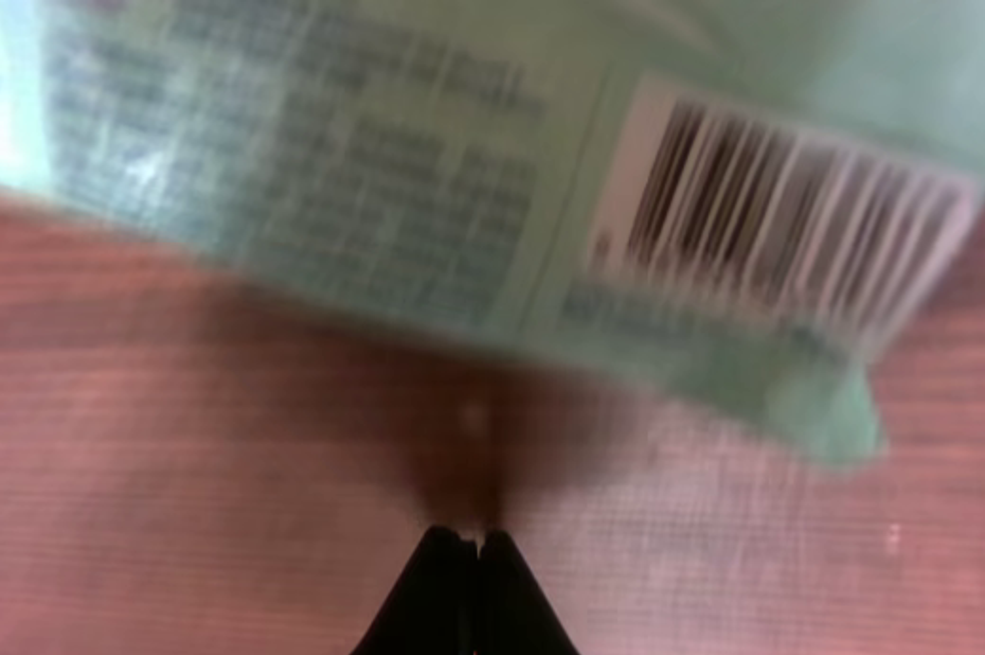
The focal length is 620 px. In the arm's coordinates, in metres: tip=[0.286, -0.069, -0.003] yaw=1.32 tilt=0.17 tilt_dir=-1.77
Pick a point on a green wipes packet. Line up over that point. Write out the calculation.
Green wipes packet: at (648, 190)
Going straight down, the gripper lands at: (469, 531)
Error right in the image ≈ 0.020 m
Error up in the image ≈ 0.058 m
Image right, in the arm's axes = (cos(yaw), sin(yaw)) = (cos(1.32), sin(1.32)) = (0.248, 0.969)
Image up, in the arm's axes = (-sin(yaw), cos(yaw)) = (-0.969, 0.248)
Move = error right × image right + error up × image up = 0.020 × (0.248, 0.969) + 0.058 × (-0.969, 0.248) = (-0.051, 0.034) m
Goal = tip + move = (0.286, -0.069) + (-0.051, 0.034) = (0.235, -0.035) m
Length of the move = √((-0.051)² + 0.034²) = 0.061 m
Lined up already (within 0.02 m)? 0.061 ≥ 0.02, so no
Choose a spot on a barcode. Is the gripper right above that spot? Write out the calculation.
Barcode: at (783, 226)
Going straight down, the gripper lands at: (469, 531)
Error right in the image ≈ 0.036 m
Error up in the image ≈ 0.055 m
Image right, in the arm's axes = (cos(yaw), sin(yaw)) = (cos(1.32), sin(1.32)) = (0.248, 0.969)
Image up, in the arm's axes = (-sin(yaw), cos(yaw)) = (-0.969, 0.248)
Move = error right × image right + error up × image up = 0.036 × (0.248, 0.969) + 0.055 × (-0.969, 0.248) = (-0.044, 0.049) m
Goal = tip + move = (0.286, -0.069) + (-0.044, 0.049) = (0.242, -0.020) m
Length of the move = √((-0.044)² + 0.049²) = 0.066 m
Lined up (within 0.02 m)? 0.066 ≥ 0.02, so no
